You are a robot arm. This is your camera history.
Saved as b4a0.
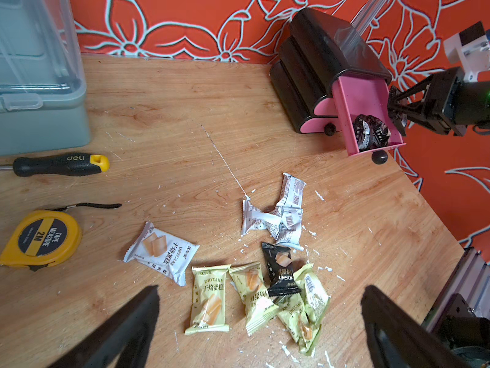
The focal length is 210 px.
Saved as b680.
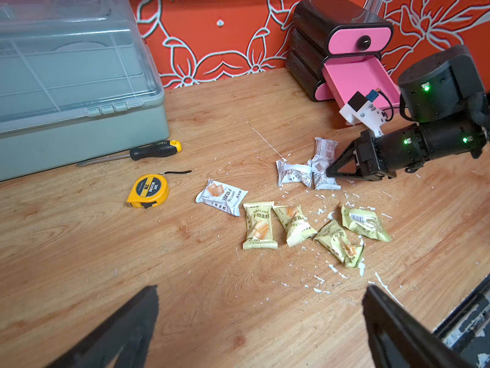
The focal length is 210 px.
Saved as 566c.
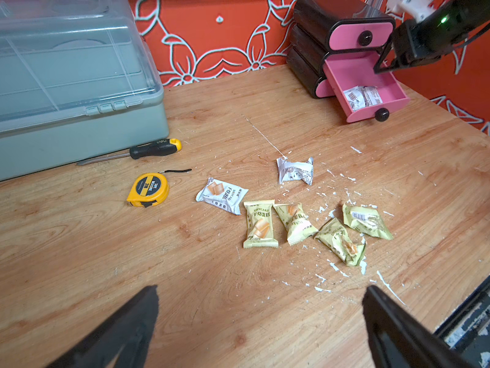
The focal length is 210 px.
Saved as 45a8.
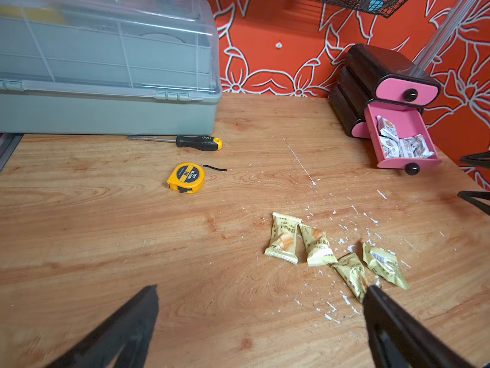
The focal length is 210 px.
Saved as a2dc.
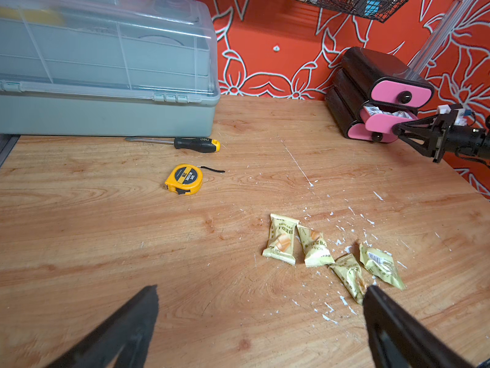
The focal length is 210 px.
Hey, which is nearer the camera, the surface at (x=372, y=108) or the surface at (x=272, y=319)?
The surface at (x=272, y=319).
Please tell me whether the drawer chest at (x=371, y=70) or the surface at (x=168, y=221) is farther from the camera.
The drawer chest at (x=371, y=70) is further away.
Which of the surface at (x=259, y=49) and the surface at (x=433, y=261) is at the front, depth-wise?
It looks like the surface at (x=433, y=261) is nearer.
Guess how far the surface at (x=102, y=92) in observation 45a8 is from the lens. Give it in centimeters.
I'd estimate 35.9 cm.
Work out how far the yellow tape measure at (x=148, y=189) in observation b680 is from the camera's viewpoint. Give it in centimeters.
Estimated at 37.0 cm.
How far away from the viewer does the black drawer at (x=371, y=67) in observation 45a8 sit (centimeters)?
I'd say 51.6 cm.
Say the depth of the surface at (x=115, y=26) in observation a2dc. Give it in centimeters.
30.9 cm or so.
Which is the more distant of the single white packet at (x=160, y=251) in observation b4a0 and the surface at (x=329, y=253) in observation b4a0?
That's the surface at (x=329, y=253) in observation b4a0.
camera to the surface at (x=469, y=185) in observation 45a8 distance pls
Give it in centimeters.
54.7 cm from the camera.
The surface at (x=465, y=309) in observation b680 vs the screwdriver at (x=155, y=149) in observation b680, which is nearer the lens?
The nearer one is the surface at (x=465, y=309) in observation b680.
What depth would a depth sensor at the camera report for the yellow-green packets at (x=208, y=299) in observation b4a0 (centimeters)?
Somewhere near 27.3 cm.
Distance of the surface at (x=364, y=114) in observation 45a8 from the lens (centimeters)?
The depth is 54.4 cm.
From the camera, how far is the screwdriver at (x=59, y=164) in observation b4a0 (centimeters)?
The screwdriver at (x=59, y=164) in observation b4a0 sits about 29.0 cm away.
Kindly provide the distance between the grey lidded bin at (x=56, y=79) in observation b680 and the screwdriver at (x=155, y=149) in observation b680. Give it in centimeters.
16.6 cm or so.
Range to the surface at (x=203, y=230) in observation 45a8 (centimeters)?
About 35.0 cm from the camera.
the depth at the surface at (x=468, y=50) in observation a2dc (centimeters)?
That's 61.2 cm.
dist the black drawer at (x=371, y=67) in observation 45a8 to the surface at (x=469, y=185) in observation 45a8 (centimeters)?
About 42.4 cm.
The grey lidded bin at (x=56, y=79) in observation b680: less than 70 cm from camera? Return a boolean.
True
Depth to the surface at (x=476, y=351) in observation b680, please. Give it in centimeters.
Somewhere near 25.2 cm.
